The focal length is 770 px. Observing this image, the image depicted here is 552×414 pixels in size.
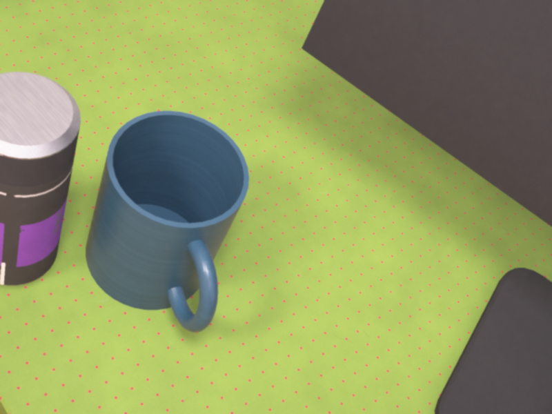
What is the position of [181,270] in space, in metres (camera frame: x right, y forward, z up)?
(-0.054, 0.442, -0.036)

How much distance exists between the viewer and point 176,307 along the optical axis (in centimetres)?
45.4

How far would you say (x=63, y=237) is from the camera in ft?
1.597

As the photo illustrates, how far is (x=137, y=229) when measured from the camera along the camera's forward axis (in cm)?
41.0

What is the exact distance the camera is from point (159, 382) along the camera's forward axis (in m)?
0.454

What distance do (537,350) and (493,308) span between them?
42mm

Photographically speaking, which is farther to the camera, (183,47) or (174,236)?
(183,47)

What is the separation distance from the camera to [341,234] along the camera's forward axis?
0.558 m

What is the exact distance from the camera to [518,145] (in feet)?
1.378

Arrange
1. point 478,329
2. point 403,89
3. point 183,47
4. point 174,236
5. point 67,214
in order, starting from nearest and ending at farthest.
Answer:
point 174,236 < point 403,89 < point 67,214 < point 478,329 < point 183,47

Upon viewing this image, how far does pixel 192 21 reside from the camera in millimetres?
632

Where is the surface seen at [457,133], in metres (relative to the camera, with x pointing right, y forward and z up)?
(0.102, 0.436, 0.041)

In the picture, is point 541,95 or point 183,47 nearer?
point 541,95

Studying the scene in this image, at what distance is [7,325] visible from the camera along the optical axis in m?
0.444

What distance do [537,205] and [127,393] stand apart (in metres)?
0.257

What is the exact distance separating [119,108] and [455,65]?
255mm

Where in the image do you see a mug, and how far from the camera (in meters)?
[170,187], 0.499 meters

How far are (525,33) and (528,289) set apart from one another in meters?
0.250
